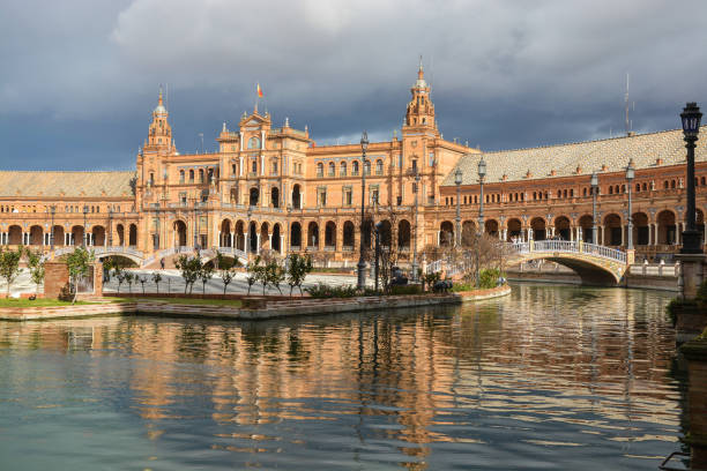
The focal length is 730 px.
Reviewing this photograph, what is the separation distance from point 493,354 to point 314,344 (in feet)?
16.5

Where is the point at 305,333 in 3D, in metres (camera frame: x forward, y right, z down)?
(23.58, -1.55, 3.15)

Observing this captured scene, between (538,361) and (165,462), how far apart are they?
36.1 feet

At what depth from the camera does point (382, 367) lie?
16656 mm

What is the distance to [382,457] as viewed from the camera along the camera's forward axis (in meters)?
9.43

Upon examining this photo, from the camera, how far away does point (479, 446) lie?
994cm

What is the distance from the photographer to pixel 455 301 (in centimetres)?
3831

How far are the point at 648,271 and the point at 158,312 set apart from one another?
41.5 metres

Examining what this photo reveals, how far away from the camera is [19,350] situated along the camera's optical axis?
18.6m

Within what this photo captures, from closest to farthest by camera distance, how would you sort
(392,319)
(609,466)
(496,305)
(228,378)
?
1. (609,466)
2. (228,378)
3. (392,319)
4. (496,305)

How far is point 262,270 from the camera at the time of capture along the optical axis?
1425 inches

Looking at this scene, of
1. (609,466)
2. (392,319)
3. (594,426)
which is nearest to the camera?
(609,466)

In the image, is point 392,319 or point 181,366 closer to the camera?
point 181,366

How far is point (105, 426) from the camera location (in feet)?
35.7

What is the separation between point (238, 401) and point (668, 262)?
61741 mm

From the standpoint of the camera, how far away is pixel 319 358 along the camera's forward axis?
58.8 feet

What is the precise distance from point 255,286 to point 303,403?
121ft

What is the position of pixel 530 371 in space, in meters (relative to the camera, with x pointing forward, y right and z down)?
(16.27, 3.95, 3.02)

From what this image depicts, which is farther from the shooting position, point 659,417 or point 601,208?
point 601,208

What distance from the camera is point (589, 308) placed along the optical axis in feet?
119

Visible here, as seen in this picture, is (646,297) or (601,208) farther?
(601,208)

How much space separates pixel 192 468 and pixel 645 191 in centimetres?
7388

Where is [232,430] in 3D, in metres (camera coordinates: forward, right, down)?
(10.69, -1.77, 2.85)
